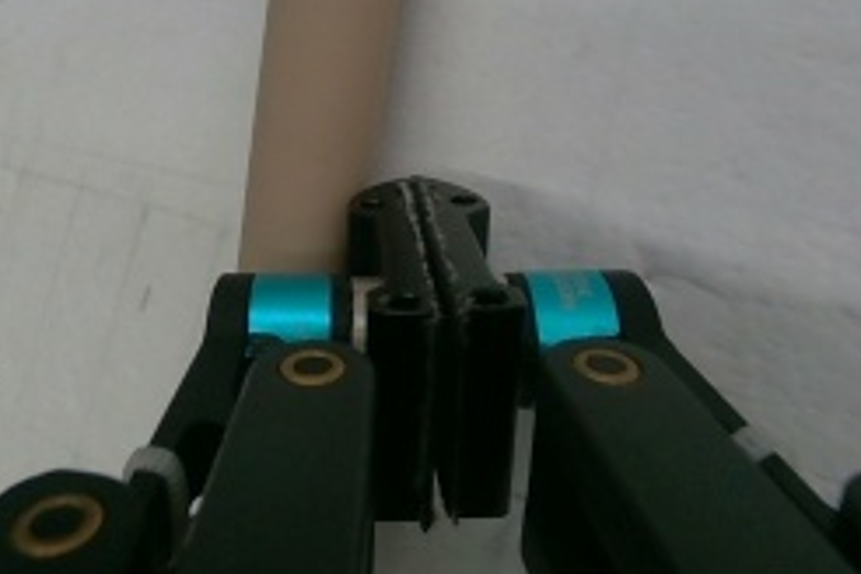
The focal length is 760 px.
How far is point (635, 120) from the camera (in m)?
0.102
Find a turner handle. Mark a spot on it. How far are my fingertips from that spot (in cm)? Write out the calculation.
Where the fingertips would meet: pixel (393, 259), depth: about 11.2 cm
Turner handle: pixel (327, 22), depth: about 11.2 cm
Forward = object depth - fingertip depth = 11.2 - 11.2 = 0.0 cm
Right of the fingertips: about -1.0 cm
Down from the fingertips: about -3.5 cm
Total distance = sqrt(forward^2 + right^2 + down^2) = sqrt(0.0^2 + (-1.0)^2 + (-3.5)^2) = 3.6 cm
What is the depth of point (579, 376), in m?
0.067
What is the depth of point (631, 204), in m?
0.100
